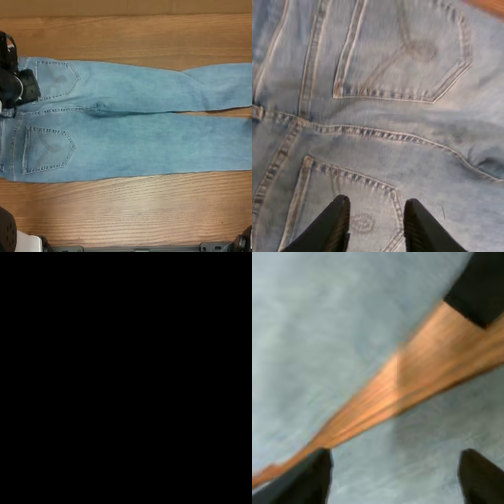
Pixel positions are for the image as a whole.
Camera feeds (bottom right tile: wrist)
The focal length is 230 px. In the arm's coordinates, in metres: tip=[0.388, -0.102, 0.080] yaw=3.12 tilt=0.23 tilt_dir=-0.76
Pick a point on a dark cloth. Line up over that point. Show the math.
Dark cloth: pixel (502, 280)
Where the gripper would land: (414, 393)
Error right in the image: about 0.053 m
Error up in the image: about 0.080 m
Image right, in the arm's axes = (cos(yaw), sin(yaw)) = (cos(3.12), sin(3.12)) = (-1.000, 0.022)
Image up, in the arm's axes = (-sin(yaw), cos(yaw)) = (-0.022, -1.000)
Move = error right * image right + error up * image up = 0.053 * (-1.000, 0.022) + 0.080 * (-0.022, -1.000) = (-0.055, -0.079) m
New position = tip + move = (0.388, -0.102) + (-0.055, -0.079) = (0.333, -0.181) m
Distance to move = sqrt((-0.055)^2 + (-0.079)^2) = 0.096 m
Lined up before the move (within 0.02 m)? 0.096 >= 0.02, so no
